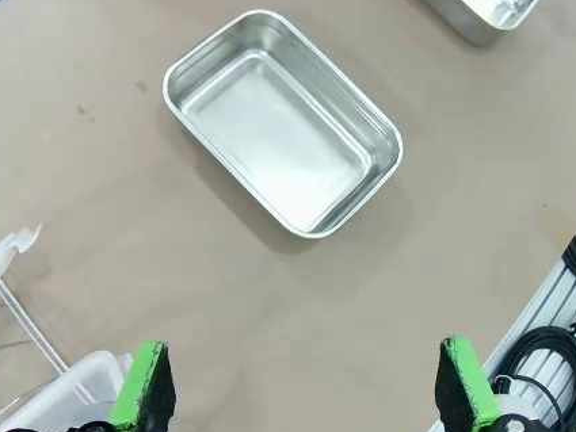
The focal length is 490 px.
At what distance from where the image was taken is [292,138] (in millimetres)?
439

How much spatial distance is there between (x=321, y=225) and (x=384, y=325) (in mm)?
105

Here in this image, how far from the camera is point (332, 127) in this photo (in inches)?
17.60

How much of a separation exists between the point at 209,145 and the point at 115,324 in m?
0.167

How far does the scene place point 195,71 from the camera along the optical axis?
0.412m

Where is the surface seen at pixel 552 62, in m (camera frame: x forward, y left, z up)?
(0.514, -0.319, 0.184)

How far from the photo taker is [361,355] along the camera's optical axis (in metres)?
0.414

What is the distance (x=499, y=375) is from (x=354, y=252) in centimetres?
30.7

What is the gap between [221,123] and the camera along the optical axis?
43.0cm

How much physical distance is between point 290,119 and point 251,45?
81 mm

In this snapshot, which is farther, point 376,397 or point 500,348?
point 500,348

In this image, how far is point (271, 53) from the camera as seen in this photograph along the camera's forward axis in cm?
44.6

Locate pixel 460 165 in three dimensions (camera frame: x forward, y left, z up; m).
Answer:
(0.464, -0.170, 0.049)

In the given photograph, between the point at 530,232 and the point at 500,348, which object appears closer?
the point at 530,232

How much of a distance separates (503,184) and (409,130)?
4.50 inches

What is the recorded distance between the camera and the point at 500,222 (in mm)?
461

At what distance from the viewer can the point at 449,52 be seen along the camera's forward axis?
487 mm

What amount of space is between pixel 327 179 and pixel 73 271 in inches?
9.26

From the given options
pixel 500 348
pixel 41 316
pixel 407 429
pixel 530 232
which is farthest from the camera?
pixel 500 348

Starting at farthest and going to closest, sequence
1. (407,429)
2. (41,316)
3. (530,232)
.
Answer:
1. (530,232)
2. (407,429)
3. (41,316)

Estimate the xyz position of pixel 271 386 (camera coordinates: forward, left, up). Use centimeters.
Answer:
(39.7, 1.4, -14.4)

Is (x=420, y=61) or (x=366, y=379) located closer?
(x=366, y=379)

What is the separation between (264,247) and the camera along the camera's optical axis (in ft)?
1.370
